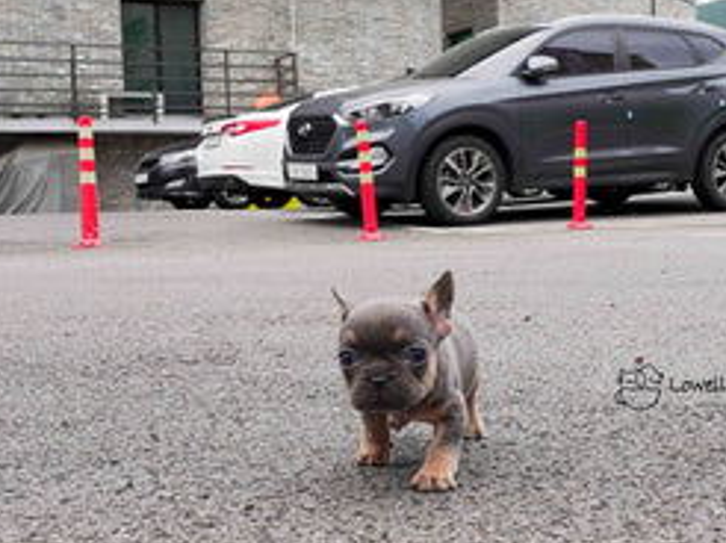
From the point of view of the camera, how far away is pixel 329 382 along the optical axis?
3.47 m

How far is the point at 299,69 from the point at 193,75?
6.78 feet

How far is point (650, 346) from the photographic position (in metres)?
4.04

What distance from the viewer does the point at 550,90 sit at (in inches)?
436

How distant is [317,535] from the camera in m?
2.02

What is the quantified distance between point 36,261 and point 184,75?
1440 centimetres

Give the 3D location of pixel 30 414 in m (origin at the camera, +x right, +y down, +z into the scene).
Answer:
(-0.86, 0.37, 3.13)

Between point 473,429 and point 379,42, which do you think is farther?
point 379,42

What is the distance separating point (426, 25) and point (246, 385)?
71.6ft

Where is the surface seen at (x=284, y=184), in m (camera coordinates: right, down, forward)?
(-0.77, -0.87, 11.86)

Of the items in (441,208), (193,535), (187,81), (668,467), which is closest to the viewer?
(193,535)

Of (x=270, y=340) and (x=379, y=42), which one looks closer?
(x=270, y=340)

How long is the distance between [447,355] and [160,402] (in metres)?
1.20

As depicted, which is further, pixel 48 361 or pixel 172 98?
pixel 172 98

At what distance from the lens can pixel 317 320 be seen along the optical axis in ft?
16.0

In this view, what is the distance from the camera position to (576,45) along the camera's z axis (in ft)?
37.4

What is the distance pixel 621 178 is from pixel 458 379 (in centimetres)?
953

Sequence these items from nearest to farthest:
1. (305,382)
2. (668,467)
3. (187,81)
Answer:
(668,467), (305,382), (187,81)

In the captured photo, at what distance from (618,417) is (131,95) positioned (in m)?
18.5

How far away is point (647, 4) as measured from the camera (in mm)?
31328

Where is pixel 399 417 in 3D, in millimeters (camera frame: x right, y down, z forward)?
(76, 295, 2390)

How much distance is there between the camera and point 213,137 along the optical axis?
1412 centimetres

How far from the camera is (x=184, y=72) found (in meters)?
22.4
